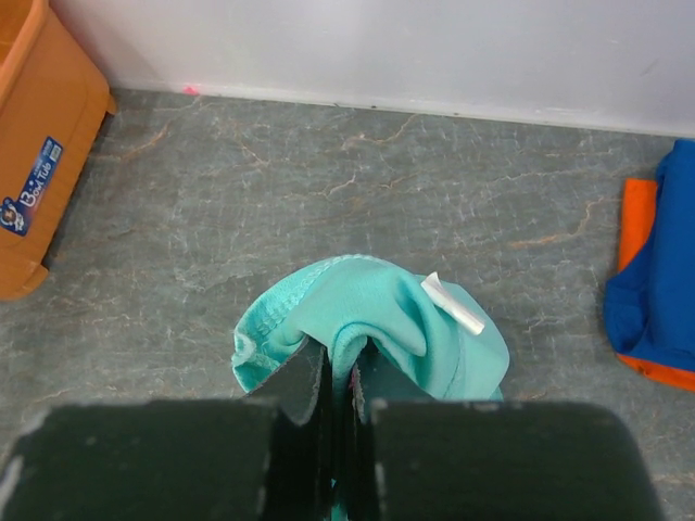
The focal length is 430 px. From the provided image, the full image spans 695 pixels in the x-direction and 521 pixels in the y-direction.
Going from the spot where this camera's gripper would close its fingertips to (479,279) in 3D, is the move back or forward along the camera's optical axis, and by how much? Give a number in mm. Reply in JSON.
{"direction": "forward", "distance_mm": 319}

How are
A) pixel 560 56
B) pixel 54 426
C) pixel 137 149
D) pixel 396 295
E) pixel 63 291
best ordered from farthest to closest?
pixel 137 149 > pixel 63 291 > pixel 560 56 > pixel 396 295 > pixel 54 426

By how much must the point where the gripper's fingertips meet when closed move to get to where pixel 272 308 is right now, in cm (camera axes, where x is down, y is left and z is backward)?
(-0.4, 2.3, 0.3)

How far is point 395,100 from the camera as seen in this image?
0.553 meters

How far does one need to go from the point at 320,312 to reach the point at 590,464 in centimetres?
9.5

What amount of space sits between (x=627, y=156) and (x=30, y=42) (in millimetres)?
673

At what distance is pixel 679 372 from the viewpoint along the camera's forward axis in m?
0.403

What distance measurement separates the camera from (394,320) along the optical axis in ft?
0.401

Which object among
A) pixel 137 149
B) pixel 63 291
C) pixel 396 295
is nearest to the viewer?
pixel 396 295

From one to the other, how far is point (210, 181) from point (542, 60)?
416mm

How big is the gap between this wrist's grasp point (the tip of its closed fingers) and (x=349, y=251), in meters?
0.349

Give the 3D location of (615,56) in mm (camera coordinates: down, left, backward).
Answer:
(-210, -277, -431)

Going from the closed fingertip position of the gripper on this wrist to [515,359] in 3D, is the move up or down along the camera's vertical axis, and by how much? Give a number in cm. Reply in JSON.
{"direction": "down", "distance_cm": 8.1}

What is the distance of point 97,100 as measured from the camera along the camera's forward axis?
56.0 centimetres

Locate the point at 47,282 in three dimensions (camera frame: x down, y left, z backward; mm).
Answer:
(27, 377, -531)

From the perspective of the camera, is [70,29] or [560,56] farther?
[70,29]

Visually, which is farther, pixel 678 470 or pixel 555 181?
pixel 555 181

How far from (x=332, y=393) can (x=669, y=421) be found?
1.529 feet

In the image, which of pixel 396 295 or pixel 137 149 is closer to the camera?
pixel 396 295

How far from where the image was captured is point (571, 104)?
0.502m

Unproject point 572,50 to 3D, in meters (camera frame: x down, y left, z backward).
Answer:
(-0.218, -0.234, -0.434)

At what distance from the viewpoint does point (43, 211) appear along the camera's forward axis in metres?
0.504

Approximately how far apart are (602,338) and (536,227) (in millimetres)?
135

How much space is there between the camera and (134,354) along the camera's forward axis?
487 millimetres

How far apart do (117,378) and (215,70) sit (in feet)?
1.349

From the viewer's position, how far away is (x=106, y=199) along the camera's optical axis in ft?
1.843

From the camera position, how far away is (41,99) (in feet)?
1.552
